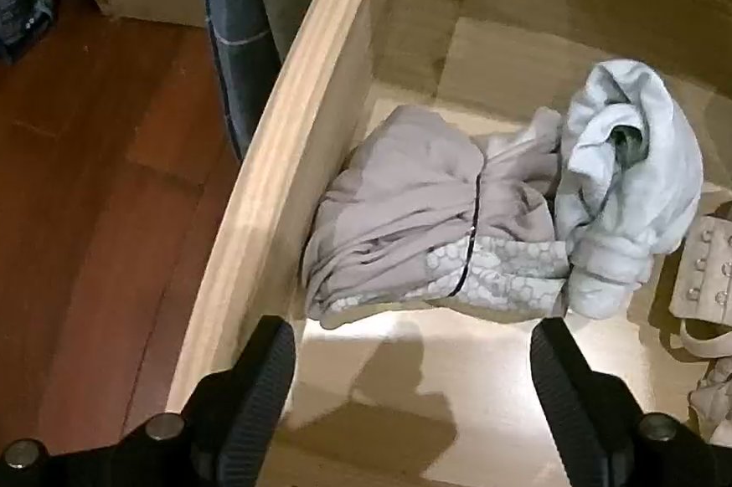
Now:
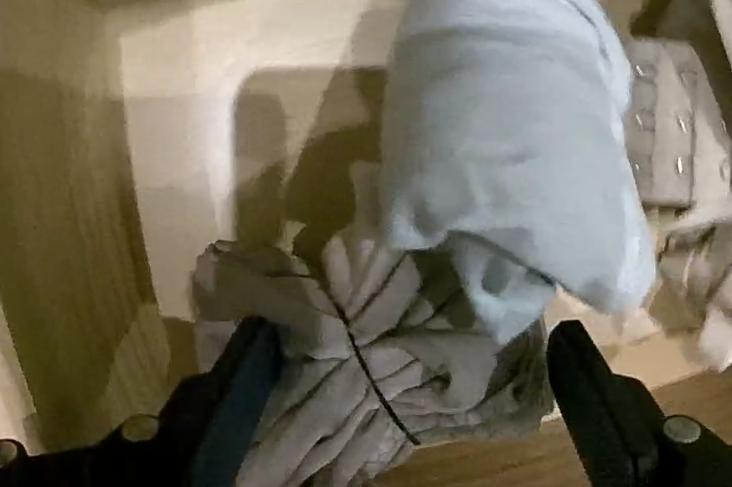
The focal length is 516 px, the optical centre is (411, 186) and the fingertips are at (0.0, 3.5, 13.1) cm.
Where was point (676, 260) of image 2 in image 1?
[705, 392]
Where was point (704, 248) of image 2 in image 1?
[728, 383]
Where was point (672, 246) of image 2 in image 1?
[706, 383]
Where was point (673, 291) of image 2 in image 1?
[698, 416]
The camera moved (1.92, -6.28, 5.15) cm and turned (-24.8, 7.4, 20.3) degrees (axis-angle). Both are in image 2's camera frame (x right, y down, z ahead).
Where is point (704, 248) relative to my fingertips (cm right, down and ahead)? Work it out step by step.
Same point in image 1: (728, 383)
Lens distortion: noticeable, but triangulation still works here
With the camera's turn undone = (728, 383) rotated by (24.8, -7.4, -20.3) degrees = (643, 51)
Shift in y = 51 - 248 = -197 px
Pixels from centre = 51 - 186 = -135 px
Depth = (focal length * move down - pixels from centre * move ahead) / shift = (516 * (-6.28) - (-135) * 5.15) / (-197) = (-3240.48 - (-695.25)) / (-197) = -2545.23 / (-197) = 12.9 cm
Right of the camera ~ 8.4 cm
Down from the camera ~ 1.8 cm
From the fingertips = (right, down, depth) - fingertips = (8.4, 1.8, 12.9) - (0.0, 3.5, 13.1) = (8.4, -1.7, -0.2) cm
If I closed now, would that point be between the fingertips? no
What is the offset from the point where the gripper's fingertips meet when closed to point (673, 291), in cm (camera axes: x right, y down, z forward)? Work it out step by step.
Same point in image 1: (698, 416)
Lens distortion: too large to triangulate
Depth ~ 15.3 cm
Right of the camera ~ 8.7 cm
Down from the camera ~ 3.5 cm
From the fingertips = (right, down, depth) - fingertips = (8.7, 3.5, 15.3) - (0.0, 3.5, 13.1) = (8.7, 0.0, 2.2) cm
If I closed now, would that point be between the fingertips? no
